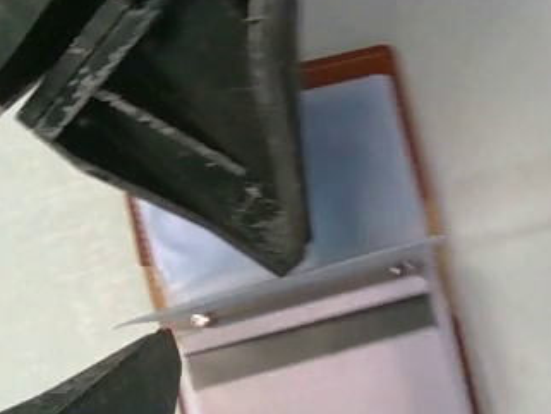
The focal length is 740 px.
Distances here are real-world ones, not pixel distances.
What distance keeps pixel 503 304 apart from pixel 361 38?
0.11m

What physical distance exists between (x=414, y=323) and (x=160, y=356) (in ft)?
0.41

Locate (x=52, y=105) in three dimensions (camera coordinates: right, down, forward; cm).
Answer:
(-5.3, -2.4, 19.1)

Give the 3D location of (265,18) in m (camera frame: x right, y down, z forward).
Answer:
(-0.001, -0.041, 0.170)

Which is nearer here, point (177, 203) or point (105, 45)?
point (105, 45)

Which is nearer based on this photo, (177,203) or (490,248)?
(177,203)

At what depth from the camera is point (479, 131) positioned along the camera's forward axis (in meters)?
0.26

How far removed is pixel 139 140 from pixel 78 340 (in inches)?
3.95

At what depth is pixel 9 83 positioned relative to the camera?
18.4 centimetres

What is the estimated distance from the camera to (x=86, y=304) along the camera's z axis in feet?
0.91

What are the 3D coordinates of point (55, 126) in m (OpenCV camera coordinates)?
(-0.053, -0.019, 0.195)

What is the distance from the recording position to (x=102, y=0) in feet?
0.59

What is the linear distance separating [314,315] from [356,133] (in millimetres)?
65

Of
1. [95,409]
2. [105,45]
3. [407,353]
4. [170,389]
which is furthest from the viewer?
[407,353]

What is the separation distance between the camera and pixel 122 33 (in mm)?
175

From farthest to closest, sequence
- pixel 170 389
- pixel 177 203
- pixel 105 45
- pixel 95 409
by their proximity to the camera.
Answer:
pixel 177 203 > pixel 105 45 > pixel 170 389 > pixel 95 409

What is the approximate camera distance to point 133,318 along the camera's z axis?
27.3 cm

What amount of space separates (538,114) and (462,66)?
33 millimetres

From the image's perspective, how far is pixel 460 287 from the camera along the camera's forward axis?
0.26 meters

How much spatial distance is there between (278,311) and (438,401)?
2.45 inches

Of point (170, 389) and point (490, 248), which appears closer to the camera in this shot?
point (170, 389)

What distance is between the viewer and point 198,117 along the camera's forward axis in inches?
7.84

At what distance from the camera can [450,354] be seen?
0.25 metres
